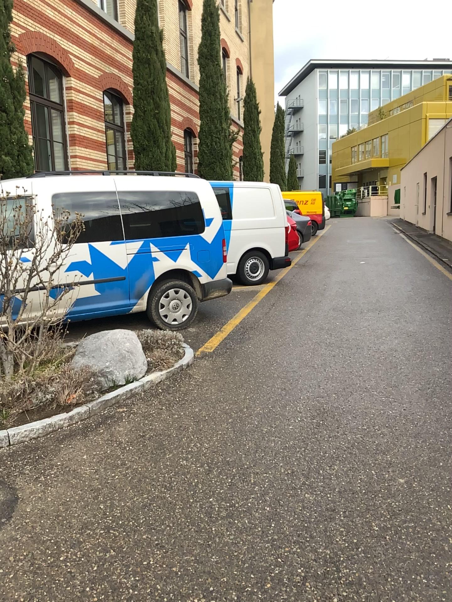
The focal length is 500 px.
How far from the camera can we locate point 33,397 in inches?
139

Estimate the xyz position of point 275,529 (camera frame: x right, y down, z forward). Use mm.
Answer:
(239, 1115, 2377)

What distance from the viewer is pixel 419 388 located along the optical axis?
4.00 meters

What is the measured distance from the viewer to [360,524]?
2398mm

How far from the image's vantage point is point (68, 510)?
254cm

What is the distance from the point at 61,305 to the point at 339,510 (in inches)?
105

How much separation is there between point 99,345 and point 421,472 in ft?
8.47

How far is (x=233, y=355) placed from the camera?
4.91 m

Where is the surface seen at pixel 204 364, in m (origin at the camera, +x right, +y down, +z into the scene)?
(-0.19, 0.66, 4.70)

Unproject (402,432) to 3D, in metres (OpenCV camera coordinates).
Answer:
(1.17, 0.91, 3.30)

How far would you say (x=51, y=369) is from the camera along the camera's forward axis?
151 inches

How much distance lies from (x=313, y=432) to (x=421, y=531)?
1050mm

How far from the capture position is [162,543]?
2.28 meters

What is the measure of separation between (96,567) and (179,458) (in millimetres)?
944

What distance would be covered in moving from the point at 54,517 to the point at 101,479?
14.6 inches

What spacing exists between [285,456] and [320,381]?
50.2 inches

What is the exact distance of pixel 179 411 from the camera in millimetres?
3717

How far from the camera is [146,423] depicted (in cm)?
353
